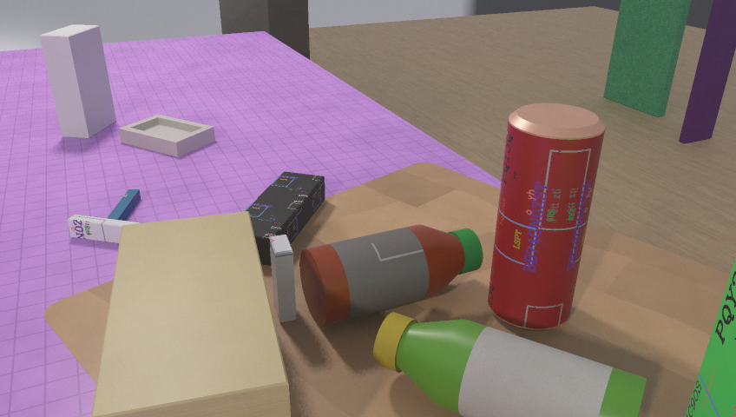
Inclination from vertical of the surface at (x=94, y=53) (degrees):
0
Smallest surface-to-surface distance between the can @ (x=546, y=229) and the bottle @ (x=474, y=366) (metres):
0.049
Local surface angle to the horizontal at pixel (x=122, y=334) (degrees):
0
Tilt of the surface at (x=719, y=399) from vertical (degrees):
0
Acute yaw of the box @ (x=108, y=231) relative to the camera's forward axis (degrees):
77
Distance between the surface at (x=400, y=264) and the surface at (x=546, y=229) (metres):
0.090
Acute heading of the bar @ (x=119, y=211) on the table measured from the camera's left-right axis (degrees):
89
